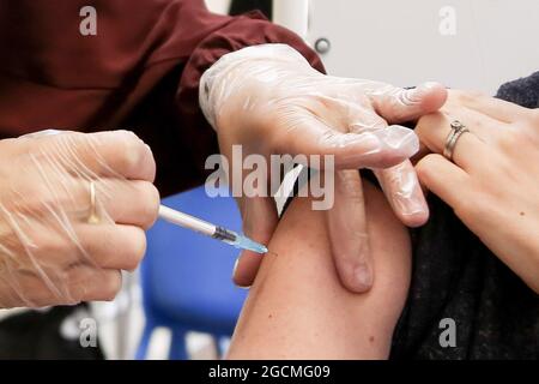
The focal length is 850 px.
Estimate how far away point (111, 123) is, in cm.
61.9
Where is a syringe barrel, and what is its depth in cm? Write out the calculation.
Location: (187, 221)
Edge pixels: (159, 210), (215, 232)
Size in pixels = sqrt((215 - 159)^2 + (232 - 210)^2) = 60 px
Real size ≈ 3.1 cm
Distance from the camera = focal length * real size / size in pixels = 850 * 3.1 / 60 = 43.9 cm
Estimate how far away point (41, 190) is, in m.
0.431
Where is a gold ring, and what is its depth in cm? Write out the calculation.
Location: (92, 205)
Edge pixels: (92, 181), (94, 223)
Size in pixels = sqrt((94 - 92)^2 + (223 - 181)^2) = 42 px
Real size ≈ 2.2 cm
Distance from the camera = focal length * real size / size in pixels = 850 * 2.2 / 42 = 44.5 cm
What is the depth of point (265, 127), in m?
0.501
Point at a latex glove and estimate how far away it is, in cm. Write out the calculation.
Location: (318, 126)
Edge pixels: (222, 59), (418, 225)
Size in pixels = sqrt((418 - 222)^2 + (225 - 59)^2) = 257 px
Real size ≈ 14.7 cm
Distance from the camera = focal length * real size / size in pixels = 850 * 14.7 / 257 = 48.6 cm
